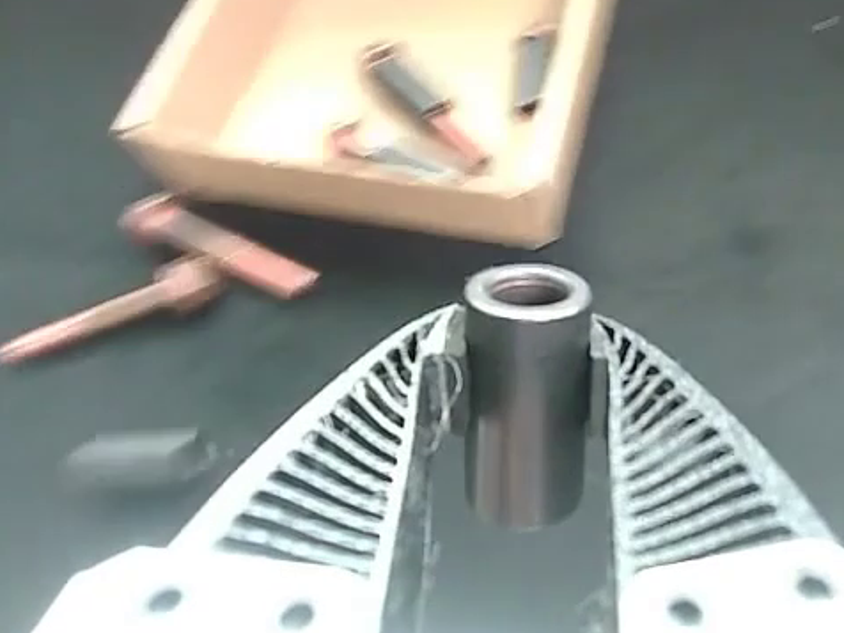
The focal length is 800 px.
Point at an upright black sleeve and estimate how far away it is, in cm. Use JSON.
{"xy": [523, 375], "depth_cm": 11.8}
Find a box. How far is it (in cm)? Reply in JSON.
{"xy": [390, 54], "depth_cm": 34.3}
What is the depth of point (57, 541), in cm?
26.5
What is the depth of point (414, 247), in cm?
31.2
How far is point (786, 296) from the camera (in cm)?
28.1
